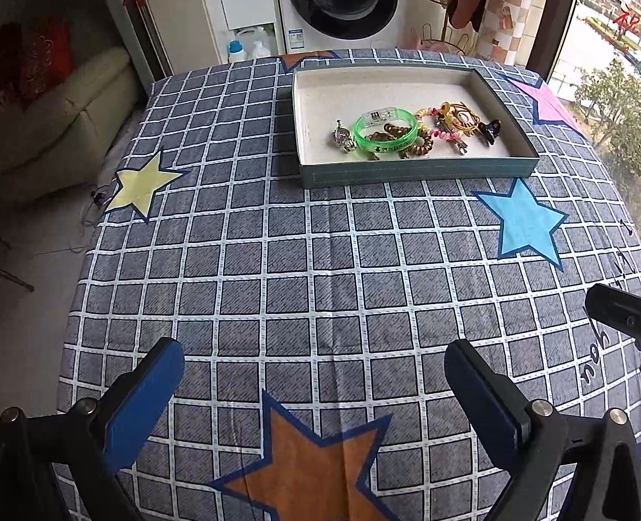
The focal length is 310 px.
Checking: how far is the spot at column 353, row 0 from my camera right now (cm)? Roughly 97.3 cm
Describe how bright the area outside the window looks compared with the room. brighter, somewhat washed out
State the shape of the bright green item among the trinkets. a round ring
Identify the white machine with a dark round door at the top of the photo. It appears to be a front-loading washing machine or dryer.
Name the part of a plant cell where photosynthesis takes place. the chloroplast
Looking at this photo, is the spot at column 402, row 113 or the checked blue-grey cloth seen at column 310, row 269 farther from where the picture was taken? The spot at column 402, row 113
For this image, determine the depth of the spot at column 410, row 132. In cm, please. Roughly 31.9 cm
